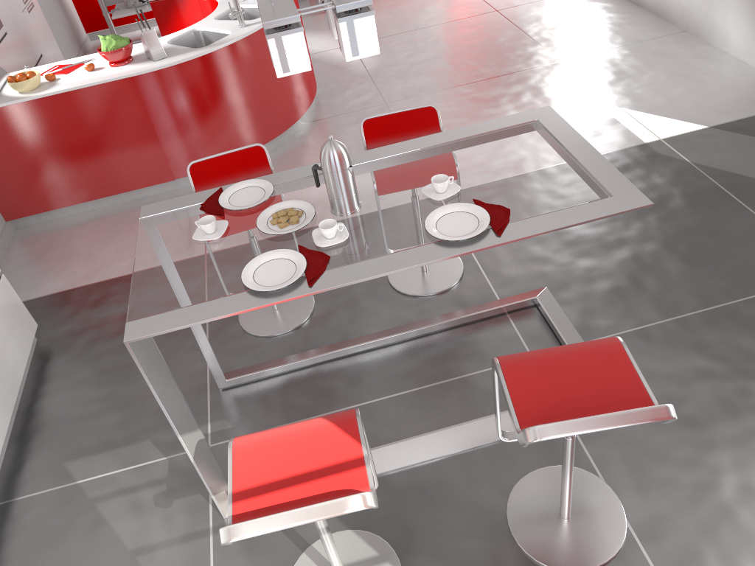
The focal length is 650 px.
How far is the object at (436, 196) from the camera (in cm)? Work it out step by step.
Opposite edges: (421, 191), (460, 189)
Actual size ≈ 13.9 cm
Size in pixels = √((460 − 421)² + (191 − 189)²) = 39 px
Distance from the camera = focal length × actual size ÷ size in pixels = 650 × 13.9 ÷ 39 = 231.7 cm
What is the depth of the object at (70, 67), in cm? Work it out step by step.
Opposite edges: (41, 74), (93, 58)
Actual size ≈ 36.9 cm
Size in pixels = √((93 − 41)² + (74 − 58)²) = 54 px
Distance from the camera = focal length × actual size ÷ size in pixels = 650 × 36.9 ÷ 54 = 444.2 cm
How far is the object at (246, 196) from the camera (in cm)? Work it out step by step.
Opposite edges: (219, 203), (272, 185)
Actual size ≈ 21.5 cm
Size in pixels = √((272 − 219)² + (203 − 185)²) = 56 px
Distance from the camera = focal length × actual size ÷ size in pixels = 650 × 21.5 ÷ 56 = 249.6 cm
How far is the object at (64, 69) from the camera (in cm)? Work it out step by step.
Opposite edges: (44, 71), (79, 67)
Actual size ≈ 24.1 cm
Size in pixels = √((79 − 44)² + (71 − 67)²) = 35 px
Distance from the camera = focal length × actual size ÷ size in pixels = 650 × 24.1 ÷ 35 = 447.6 cm
